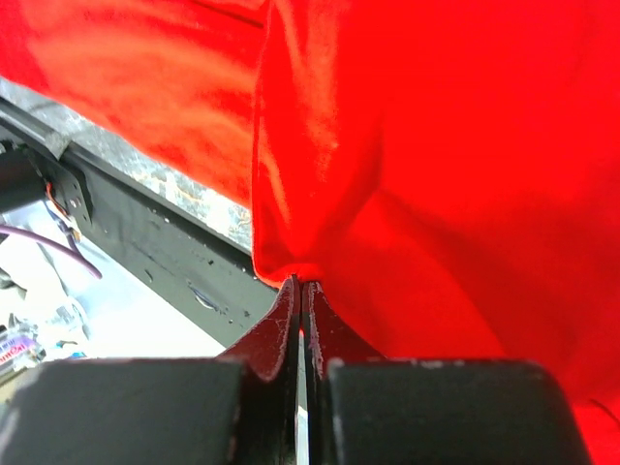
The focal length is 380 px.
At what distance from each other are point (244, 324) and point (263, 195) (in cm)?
17.6

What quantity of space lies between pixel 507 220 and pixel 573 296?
3.9 cm

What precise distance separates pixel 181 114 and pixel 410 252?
0.16 meters

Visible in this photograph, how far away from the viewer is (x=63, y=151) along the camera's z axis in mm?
394

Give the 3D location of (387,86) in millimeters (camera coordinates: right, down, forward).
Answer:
(31, -57, 147)

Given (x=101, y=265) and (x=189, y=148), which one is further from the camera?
(x=101, y=265)

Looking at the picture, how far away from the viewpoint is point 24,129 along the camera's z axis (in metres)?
0.43

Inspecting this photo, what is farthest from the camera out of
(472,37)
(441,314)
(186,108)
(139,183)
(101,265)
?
(101,265)

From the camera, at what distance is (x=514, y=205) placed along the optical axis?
5.62 inches

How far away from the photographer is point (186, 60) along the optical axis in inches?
8.09

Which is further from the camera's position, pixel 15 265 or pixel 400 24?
pixel 15 265

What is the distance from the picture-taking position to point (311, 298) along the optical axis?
0.12 meters

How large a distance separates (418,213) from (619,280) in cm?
7.4

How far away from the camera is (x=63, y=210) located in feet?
1.46

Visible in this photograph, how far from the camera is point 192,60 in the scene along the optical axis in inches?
7.95

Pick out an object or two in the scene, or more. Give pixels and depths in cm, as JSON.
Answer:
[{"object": "red t-shirt", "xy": [436, 145], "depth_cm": 15.0}]

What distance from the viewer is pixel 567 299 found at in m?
0.15

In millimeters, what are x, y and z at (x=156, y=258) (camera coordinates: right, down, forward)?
(-148, 24, 368)
